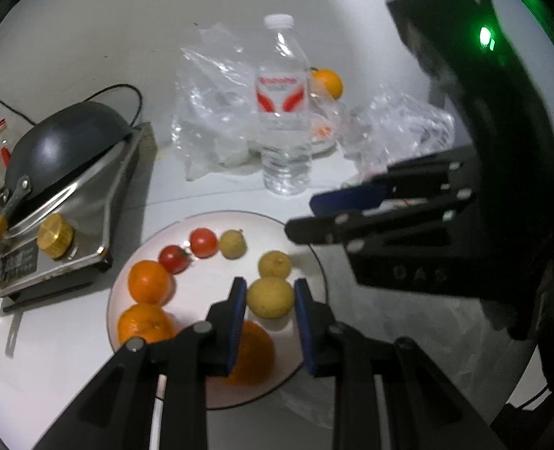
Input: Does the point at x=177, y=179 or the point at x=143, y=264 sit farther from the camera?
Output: the point at x=177, y=179
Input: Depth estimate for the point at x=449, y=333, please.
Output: approx. 135mm
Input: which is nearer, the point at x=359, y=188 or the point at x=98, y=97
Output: the point at x=359, y=188
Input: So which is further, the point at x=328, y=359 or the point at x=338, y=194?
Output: the point at x=338, y=194
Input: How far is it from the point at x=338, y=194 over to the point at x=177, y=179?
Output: approx. 291mm
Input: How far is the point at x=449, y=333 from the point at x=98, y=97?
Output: approx. 726mm
